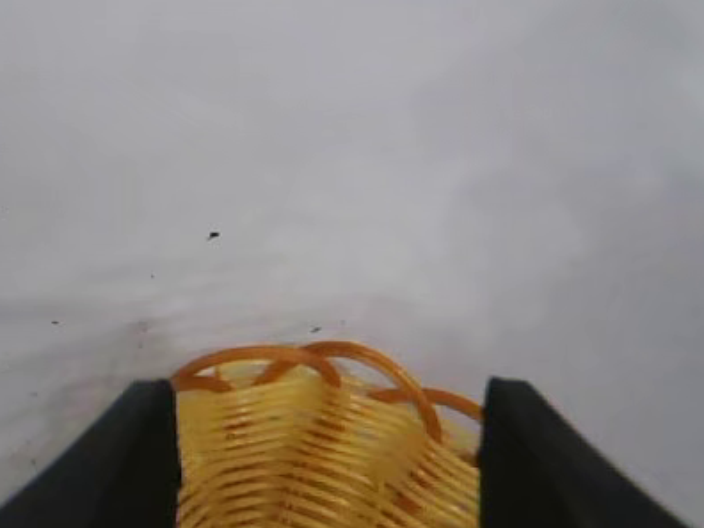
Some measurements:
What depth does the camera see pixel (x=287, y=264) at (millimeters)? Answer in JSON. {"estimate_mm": 275}
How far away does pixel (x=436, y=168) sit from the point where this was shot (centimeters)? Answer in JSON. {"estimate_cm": 28.9}
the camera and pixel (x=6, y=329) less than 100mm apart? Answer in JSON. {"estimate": false}
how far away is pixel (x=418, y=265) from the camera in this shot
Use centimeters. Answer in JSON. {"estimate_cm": 28.1}
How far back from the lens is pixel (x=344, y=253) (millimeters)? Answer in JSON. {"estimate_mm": 279}
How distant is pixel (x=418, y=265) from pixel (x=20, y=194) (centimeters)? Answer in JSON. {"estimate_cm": 12.0}
